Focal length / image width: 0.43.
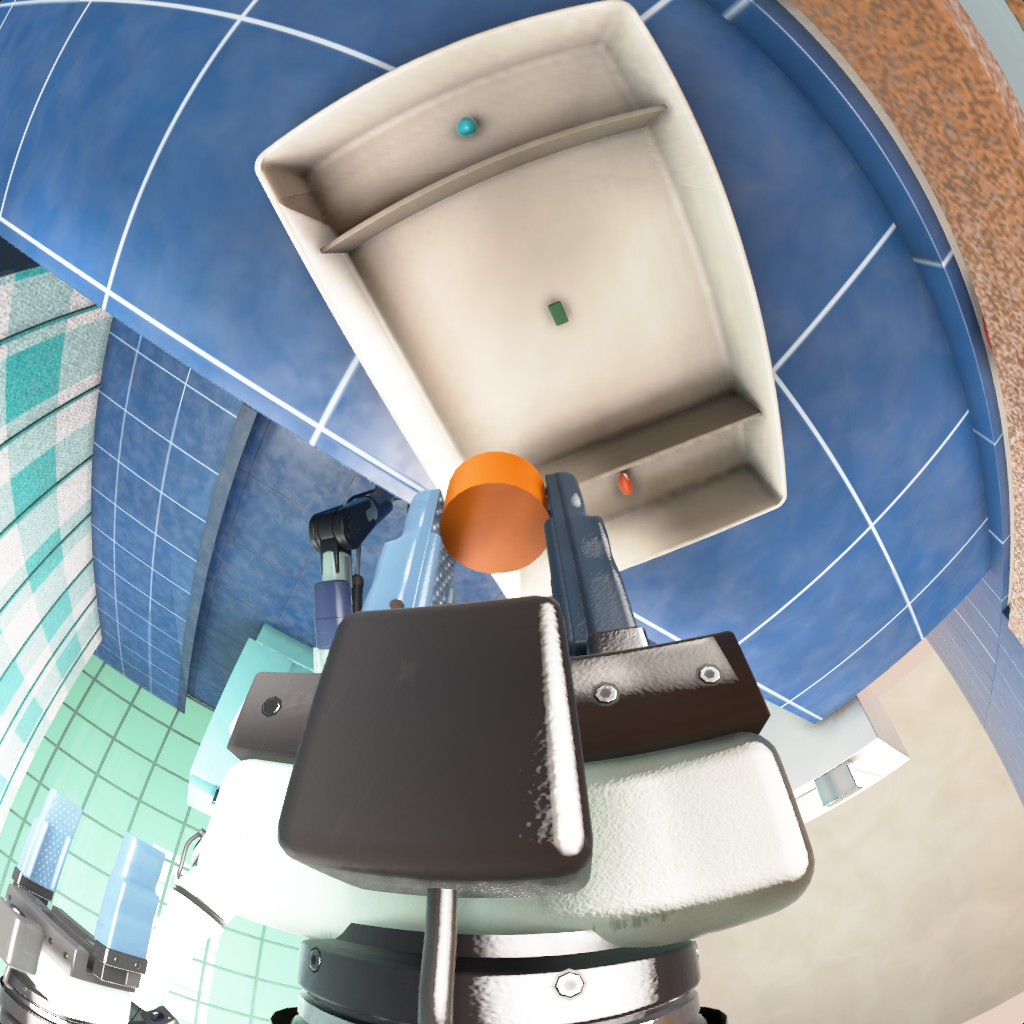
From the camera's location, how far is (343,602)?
71.2cm

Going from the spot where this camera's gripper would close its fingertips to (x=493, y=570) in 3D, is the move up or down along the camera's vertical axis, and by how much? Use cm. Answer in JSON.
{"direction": "down", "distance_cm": 1.9}

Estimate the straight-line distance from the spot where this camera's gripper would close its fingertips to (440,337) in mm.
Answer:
116

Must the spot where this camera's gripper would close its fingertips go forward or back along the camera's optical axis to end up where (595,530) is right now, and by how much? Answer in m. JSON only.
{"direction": "back", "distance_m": 0.041}

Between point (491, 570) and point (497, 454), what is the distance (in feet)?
0.130

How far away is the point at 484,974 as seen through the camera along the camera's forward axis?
1.05 inches

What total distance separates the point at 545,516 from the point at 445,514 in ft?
0.103

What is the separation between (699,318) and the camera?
21.1 centimetres

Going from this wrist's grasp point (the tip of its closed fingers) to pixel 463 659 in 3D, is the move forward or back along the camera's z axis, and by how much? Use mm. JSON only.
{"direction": "back", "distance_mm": 110}

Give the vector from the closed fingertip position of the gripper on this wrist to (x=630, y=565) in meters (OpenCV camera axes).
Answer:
(0.073, 0.030, 0.086)

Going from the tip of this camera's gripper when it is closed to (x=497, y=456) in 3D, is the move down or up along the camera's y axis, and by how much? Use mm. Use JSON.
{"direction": "up", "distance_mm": 19}

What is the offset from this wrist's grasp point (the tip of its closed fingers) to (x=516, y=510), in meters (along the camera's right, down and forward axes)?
(0.006, -0.001, -0.023)

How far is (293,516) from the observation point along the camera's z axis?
4.119 feet

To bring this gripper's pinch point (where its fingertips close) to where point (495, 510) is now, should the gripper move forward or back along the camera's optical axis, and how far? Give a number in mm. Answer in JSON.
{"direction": "back", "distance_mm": 23}

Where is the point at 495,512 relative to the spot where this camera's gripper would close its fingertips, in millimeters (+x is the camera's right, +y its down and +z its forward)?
(0, 0, -22)

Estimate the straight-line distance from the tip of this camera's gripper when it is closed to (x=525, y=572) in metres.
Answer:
0.127

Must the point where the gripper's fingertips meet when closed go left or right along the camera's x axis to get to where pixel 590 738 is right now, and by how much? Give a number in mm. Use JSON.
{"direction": "right", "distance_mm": 17}

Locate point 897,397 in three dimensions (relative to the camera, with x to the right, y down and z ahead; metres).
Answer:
(0.294, -0.087, 0.232)

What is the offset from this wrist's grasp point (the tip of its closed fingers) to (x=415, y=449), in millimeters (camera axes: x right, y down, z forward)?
(-41, -30, 45)
